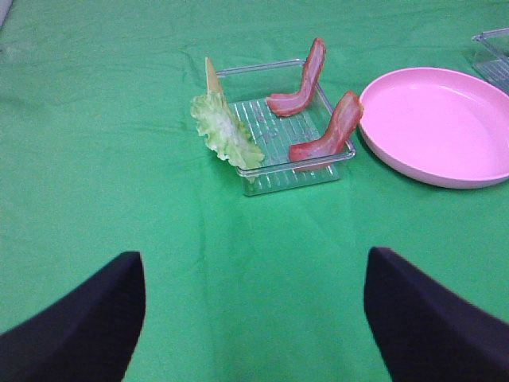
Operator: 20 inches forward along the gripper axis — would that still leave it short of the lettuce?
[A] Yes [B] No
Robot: [B]
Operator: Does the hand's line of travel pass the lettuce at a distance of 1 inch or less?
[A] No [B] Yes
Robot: [A]
